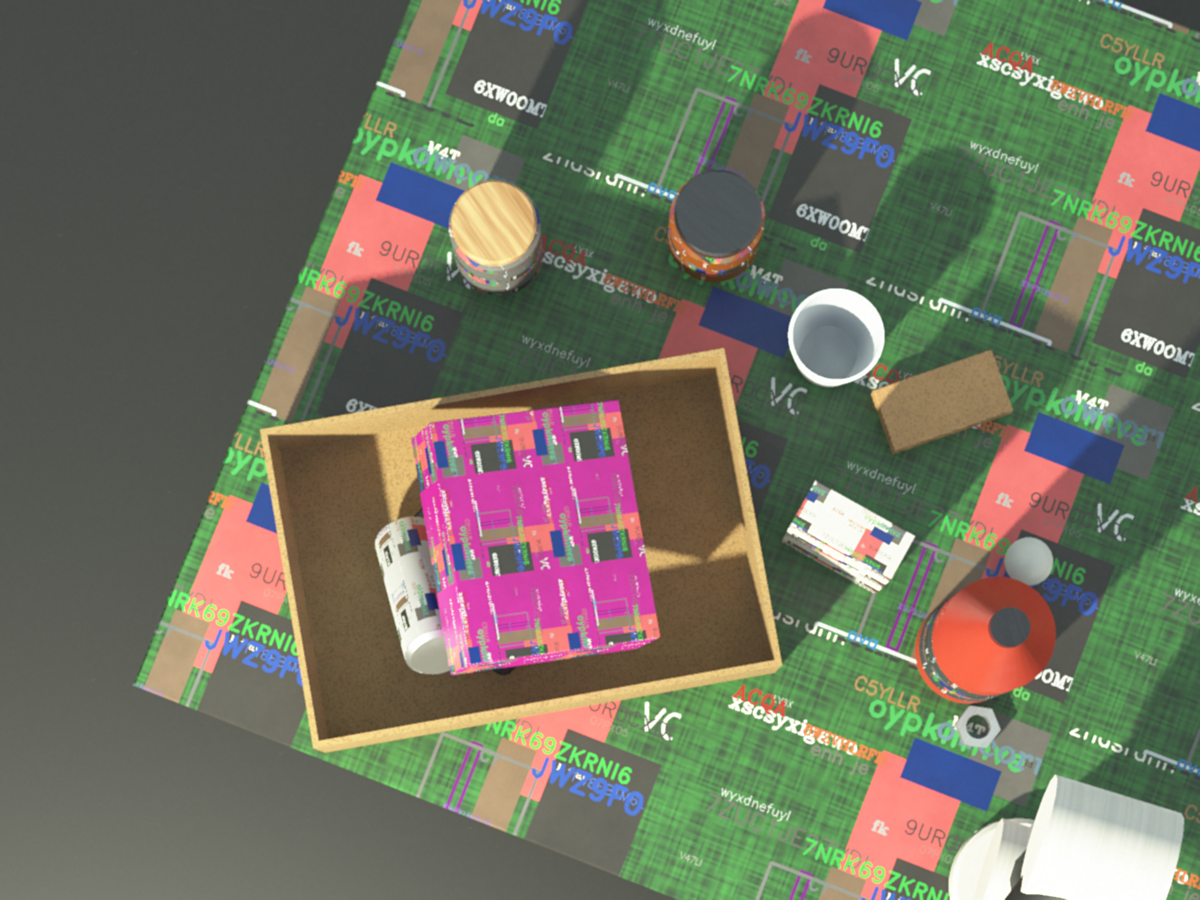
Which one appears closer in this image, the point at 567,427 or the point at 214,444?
the point at 567,427

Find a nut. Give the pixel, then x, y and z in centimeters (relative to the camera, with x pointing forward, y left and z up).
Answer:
[989,719], at (293.3, -32.2, -22.3)

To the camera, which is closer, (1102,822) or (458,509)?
(1102,822)

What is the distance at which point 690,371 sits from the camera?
2932 millimetres

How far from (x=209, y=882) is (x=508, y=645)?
3.180 ft

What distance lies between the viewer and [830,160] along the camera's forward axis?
300.4 cm

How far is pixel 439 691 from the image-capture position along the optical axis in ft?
9.679

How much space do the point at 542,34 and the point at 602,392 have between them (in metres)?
0.314

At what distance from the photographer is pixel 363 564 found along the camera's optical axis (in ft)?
9.718

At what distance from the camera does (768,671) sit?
2908mm

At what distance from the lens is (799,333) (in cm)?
294.1

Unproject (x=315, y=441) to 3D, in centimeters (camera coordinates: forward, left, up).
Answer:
(295.2, 23.7, 0.7)

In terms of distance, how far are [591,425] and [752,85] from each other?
367 millimetres

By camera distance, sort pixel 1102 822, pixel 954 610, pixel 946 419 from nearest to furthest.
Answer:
pixel 1102 822 < pixel 954 610 < pixel 946 419

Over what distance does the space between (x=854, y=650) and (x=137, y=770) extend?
3.262 ft

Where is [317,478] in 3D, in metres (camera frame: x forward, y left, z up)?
(2.970, 0.237, -0.024)

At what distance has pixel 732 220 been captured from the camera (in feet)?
9.437

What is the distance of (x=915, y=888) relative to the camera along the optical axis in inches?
115.53

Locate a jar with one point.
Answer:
[496,237]
